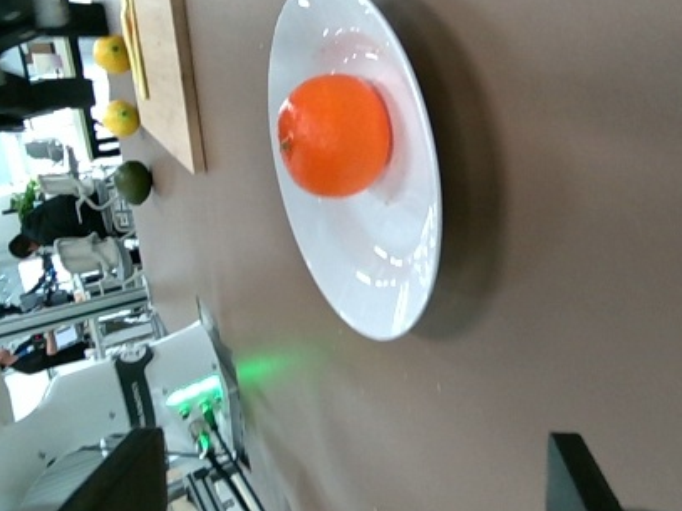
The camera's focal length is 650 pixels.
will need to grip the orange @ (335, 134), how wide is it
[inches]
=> 2.7 in
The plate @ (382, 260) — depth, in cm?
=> 42.7 cm
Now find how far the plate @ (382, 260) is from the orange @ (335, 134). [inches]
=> 3.9 in
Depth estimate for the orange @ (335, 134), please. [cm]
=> 36.9 cm
